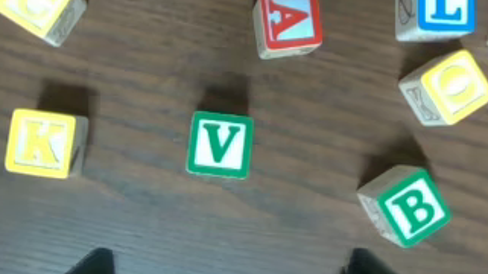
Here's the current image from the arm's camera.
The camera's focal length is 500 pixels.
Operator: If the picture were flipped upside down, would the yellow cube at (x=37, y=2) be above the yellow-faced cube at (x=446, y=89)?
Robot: no
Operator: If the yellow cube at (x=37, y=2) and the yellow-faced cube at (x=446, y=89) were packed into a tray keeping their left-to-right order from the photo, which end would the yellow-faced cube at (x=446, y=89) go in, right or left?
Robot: right
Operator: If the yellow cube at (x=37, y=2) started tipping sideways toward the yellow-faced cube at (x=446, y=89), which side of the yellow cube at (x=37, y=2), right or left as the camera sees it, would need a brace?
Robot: right
